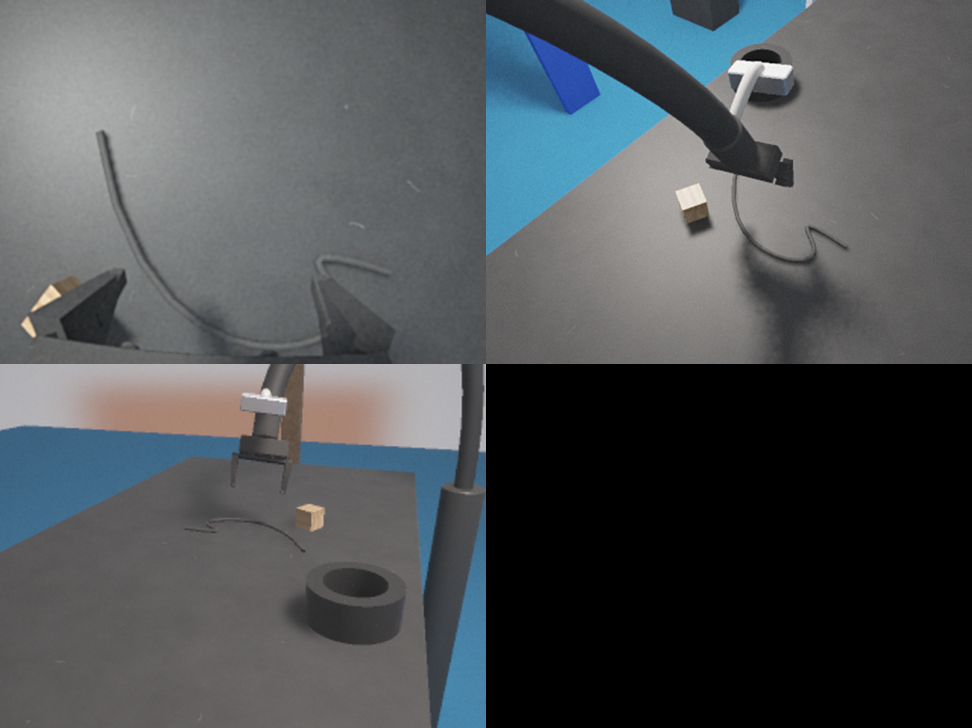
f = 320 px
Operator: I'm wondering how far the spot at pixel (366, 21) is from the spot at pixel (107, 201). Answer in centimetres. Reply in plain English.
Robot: Straight line: 24.5 centimetres.
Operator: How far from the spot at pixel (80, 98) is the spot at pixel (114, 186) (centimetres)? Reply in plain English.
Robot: roughly 7.1 centimetres
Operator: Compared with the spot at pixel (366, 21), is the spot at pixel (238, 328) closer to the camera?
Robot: Yes
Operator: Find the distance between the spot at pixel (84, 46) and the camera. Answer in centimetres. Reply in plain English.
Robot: That's 20.6 centimetres.
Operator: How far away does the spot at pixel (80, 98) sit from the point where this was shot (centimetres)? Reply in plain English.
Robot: Depth: 20.2 centimetres.
